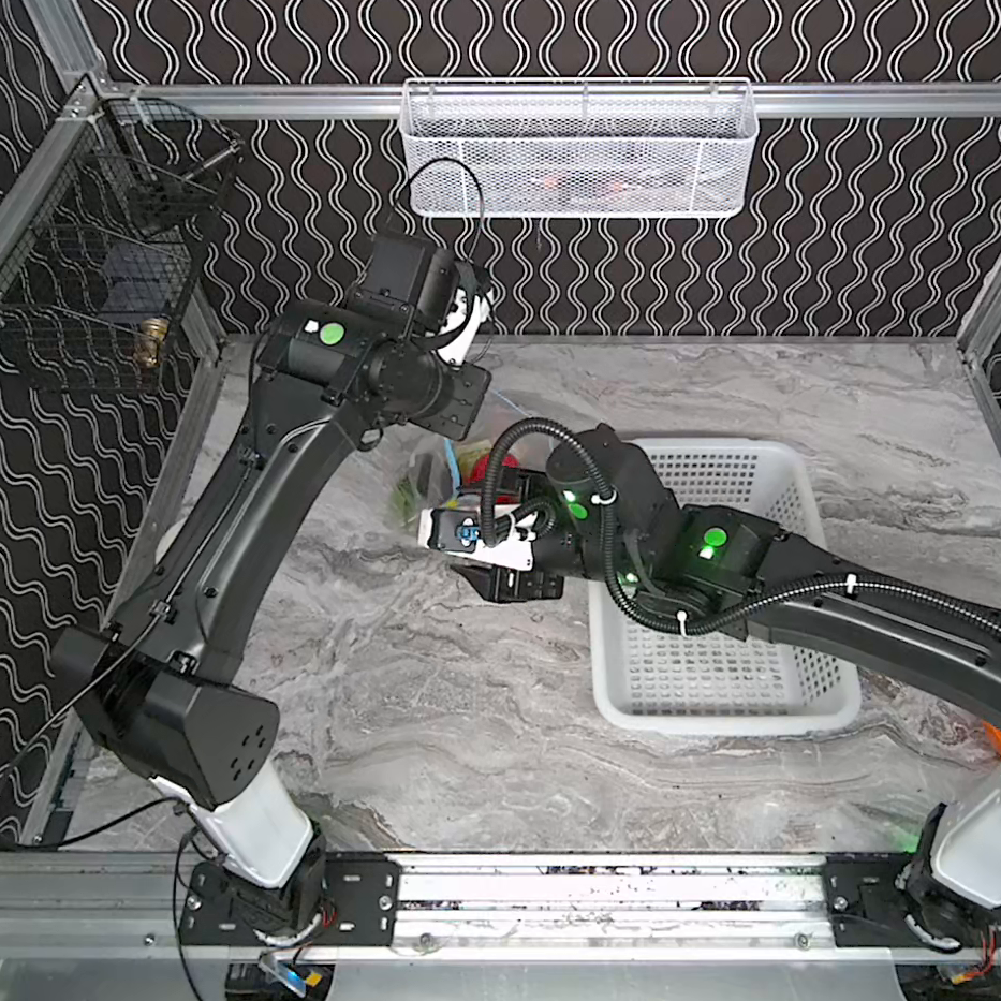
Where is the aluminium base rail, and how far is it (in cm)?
(452, 911), 76.2 cm
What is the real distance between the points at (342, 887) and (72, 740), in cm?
38.2
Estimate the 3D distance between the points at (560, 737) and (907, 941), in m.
0.368
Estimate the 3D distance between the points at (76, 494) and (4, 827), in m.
0.347
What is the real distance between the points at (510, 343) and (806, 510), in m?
0.529
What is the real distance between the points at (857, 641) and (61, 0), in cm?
98.6
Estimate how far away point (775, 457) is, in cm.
97.7
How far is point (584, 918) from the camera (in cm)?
75.5
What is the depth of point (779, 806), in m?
0.819
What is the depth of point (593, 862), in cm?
78.6
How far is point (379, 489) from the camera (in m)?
1.065
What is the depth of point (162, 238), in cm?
94.5
